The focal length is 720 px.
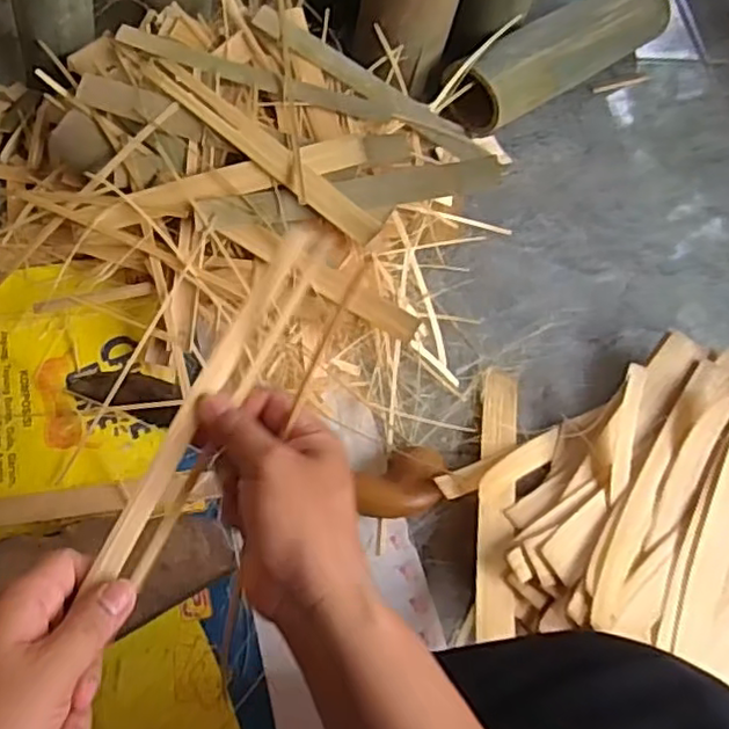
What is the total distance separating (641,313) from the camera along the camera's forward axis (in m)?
0.773

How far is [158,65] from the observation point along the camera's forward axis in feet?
2.104

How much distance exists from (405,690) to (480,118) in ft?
2.081

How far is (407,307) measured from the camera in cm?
67.3

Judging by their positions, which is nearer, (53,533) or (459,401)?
(53,533)

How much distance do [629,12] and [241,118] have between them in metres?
0.496

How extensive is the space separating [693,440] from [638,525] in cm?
9.3

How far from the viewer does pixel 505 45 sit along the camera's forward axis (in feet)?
2.624

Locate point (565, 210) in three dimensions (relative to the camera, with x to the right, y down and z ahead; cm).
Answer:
(19.6, -16.8, 80.7)

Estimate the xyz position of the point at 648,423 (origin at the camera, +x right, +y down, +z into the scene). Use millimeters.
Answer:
(224, 43, 677)

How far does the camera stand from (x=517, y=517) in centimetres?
62.6

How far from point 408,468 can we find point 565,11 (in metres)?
0.571

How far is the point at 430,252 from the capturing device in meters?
0.742

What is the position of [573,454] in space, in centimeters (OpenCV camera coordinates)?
(16.4, 7.1, 67.2)

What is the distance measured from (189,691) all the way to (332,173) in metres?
0.443

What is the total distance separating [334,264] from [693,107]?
0.515m

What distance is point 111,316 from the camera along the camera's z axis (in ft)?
2.055

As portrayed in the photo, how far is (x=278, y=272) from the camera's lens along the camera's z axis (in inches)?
17.13

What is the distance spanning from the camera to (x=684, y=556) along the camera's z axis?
2.121ft
